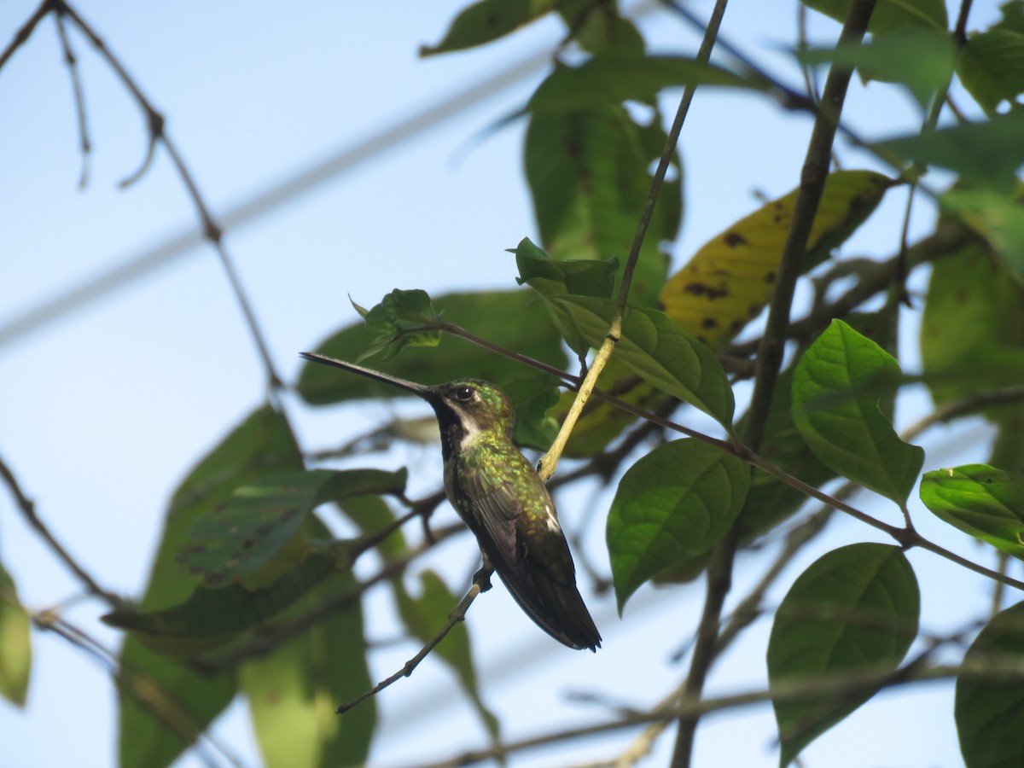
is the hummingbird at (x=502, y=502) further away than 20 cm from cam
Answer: yes
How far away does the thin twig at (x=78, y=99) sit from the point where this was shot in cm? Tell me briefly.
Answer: 49.4 cm or so.
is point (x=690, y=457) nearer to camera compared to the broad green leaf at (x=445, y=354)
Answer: yes
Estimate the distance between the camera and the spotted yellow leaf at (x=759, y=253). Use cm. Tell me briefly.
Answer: It's 42.6 cm away.
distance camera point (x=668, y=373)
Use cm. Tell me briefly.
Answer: Looks like 33.2 cm.
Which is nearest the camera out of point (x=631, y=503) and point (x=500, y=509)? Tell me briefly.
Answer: The nearer one is point (x=631, y=503).
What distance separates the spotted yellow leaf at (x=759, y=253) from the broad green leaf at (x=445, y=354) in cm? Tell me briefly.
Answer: I get 10.2 cm.
